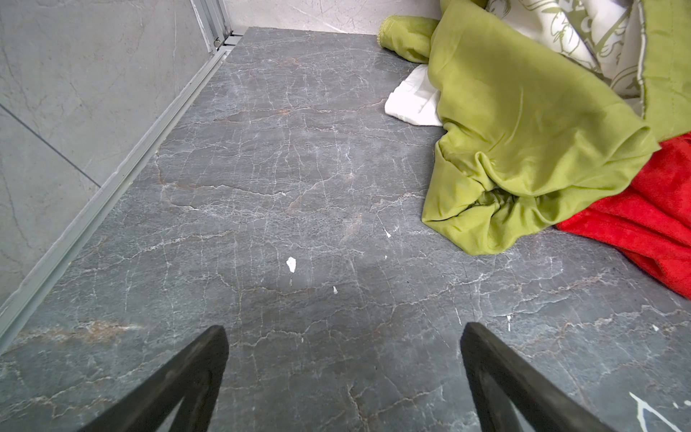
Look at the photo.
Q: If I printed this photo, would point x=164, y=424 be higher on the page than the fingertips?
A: No.
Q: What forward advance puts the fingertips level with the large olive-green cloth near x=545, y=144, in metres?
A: About 0.083 m along the axis.
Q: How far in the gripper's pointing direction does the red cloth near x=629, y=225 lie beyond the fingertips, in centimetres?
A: It's 6.7 cm.
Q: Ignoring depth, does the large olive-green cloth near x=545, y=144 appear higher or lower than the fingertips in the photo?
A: In the photo, the large olive-green cloth near x=545, y=144 appears higher than the fingertips.
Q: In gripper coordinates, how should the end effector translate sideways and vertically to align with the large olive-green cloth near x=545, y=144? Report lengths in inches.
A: Go 4.8 in right and 2.1 in up.
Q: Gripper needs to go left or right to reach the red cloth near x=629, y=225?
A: Going by the photo, right.
